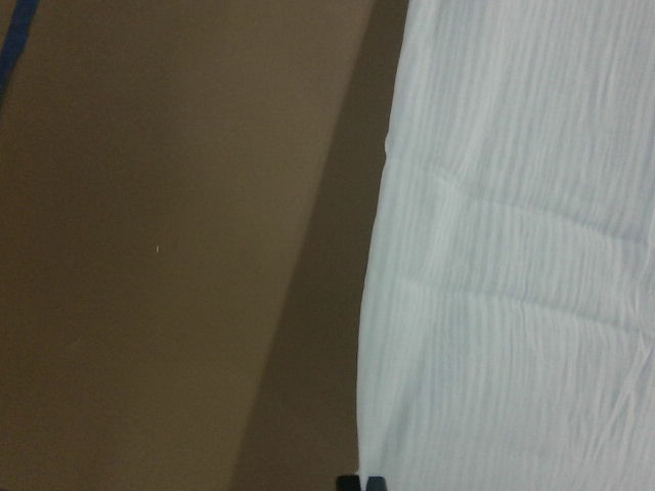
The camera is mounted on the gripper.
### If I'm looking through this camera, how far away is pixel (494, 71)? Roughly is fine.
About 221 millimeters.

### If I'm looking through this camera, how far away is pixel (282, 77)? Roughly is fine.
About 219 millimeters.

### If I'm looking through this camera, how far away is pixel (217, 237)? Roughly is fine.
About 217 millimeters.

